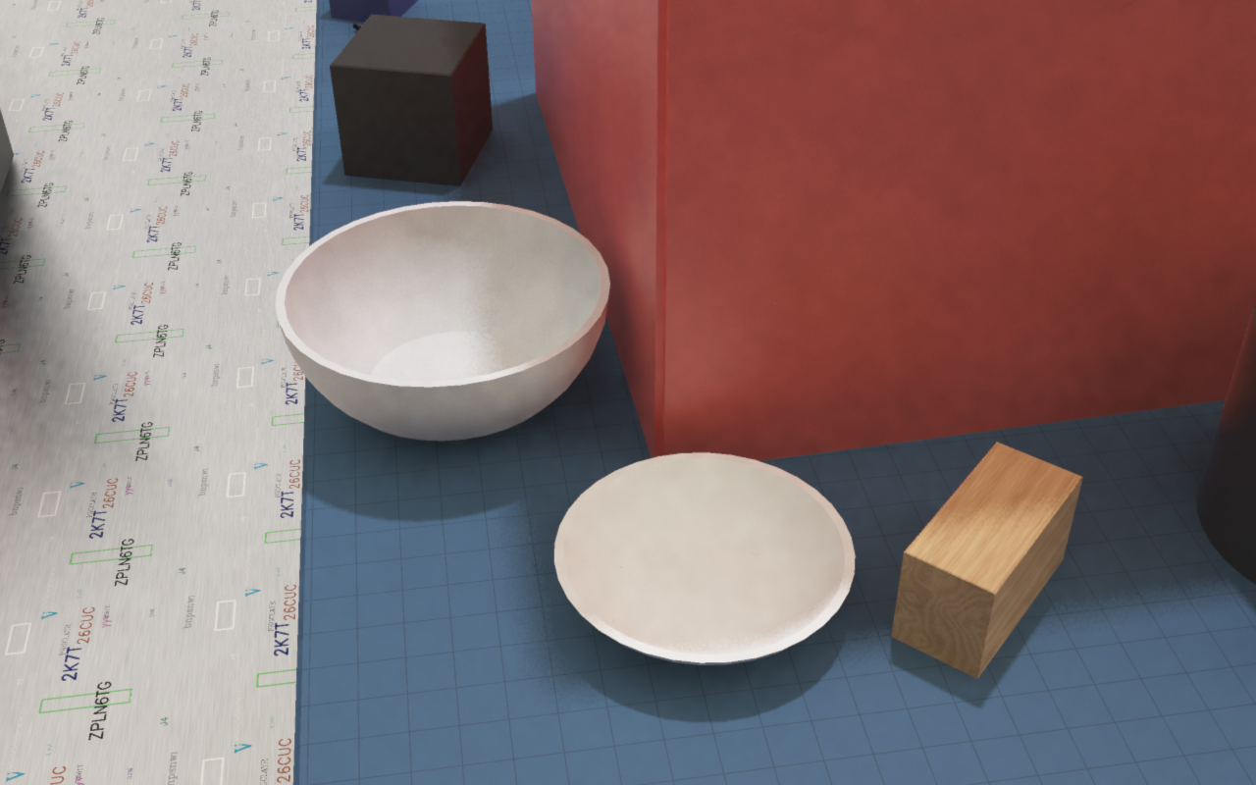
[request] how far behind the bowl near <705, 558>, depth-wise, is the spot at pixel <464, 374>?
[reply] Roughly 7.7 cm.
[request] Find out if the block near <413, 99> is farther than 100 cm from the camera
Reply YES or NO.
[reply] NO
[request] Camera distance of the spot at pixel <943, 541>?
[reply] Estimated at 42.5 cm.
